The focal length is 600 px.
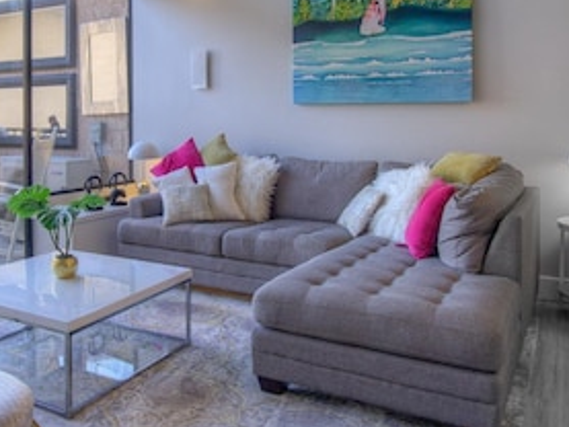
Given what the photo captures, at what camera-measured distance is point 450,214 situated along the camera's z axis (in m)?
3.07

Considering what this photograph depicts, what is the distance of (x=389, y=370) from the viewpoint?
247cm

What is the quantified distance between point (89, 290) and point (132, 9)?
3.33m

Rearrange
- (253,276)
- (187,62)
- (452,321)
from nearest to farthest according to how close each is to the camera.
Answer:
(452,321)
(253,276)
(187,62)

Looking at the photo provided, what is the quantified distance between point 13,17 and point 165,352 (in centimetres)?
269

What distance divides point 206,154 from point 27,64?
1495 millimetres

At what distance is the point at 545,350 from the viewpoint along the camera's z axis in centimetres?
340

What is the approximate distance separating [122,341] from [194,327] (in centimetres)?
44

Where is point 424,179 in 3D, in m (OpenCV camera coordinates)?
(0.81, -0.22, 3.78)

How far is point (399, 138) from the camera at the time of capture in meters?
4.40

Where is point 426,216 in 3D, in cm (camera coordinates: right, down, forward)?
(70, 0, 324)

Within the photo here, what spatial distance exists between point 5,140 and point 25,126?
19cm

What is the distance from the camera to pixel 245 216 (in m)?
4.26

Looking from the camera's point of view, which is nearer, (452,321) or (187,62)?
(452,321)

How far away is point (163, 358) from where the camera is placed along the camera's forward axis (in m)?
2.96

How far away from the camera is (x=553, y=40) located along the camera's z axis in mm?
3960

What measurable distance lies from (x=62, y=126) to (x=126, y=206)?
2.70 ft

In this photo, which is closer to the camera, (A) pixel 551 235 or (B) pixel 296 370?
(B) pixel 296 370

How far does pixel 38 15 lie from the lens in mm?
4209

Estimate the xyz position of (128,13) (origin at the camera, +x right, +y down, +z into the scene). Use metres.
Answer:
(-1.41, -1.81, 5.18)

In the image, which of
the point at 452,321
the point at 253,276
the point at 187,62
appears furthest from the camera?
the point at 187,62

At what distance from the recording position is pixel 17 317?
240cm

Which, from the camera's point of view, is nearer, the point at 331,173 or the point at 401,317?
the point at 401,317
